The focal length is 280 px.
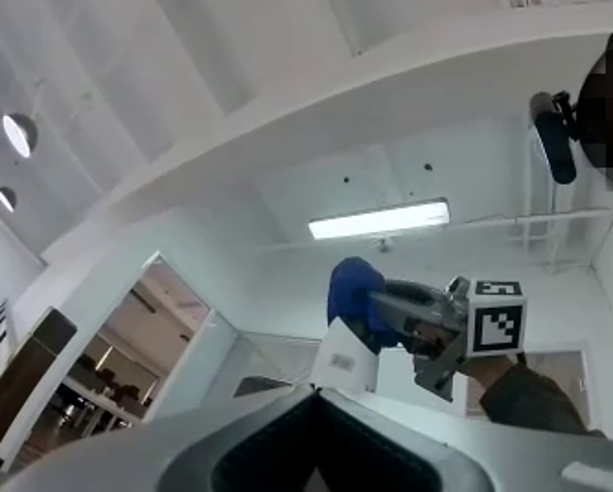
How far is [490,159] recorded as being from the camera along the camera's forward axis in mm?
2194

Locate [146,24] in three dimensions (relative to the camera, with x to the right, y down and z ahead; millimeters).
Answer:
(-1627, -2243, 2181)

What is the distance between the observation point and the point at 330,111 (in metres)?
0.920

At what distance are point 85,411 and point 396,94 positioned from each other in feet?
18.597

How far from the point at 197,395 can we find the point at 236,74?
3254 mm

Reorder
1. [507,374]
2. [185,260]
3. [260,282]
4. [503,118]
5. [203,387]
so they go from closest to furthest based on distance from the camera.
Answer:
[507,374] → [503,118] → [203,387] → [185,260] → [260,282]

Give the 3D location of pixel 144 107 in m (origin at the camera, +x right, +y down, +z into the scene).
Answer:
(-1.940, -1.661, 2.896)

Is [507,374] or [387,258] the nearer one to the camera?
[507,374]

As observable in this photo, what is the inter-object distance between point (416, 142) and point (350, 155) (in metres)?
0.679

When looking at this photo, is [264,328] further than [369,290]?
Yes

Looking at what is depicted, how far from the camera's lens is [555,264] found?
87.32 inches

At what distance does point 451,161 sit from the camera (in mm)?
2365

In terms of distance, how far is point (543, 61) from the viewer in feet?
1.838

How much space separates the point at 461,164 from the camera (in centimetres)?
235.2

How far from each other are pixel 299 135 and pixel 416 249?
2.532m

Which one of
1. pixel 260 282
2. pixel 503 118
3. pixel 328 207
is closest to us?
pixel 503 118

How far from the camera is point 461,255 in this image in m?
2.819

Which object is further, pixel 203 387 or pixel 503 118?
pixel 203 387

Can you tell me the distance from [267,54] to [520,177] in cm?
257.5

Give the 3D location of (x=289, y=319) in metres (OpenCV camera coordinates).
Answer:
(-0.191, 0.837, 3.084)

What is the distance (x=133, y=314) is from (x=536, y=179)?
752.5 cm

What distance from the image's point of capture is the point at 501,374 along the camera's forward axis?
0.263m

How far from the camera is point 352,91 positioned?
84.4 cm
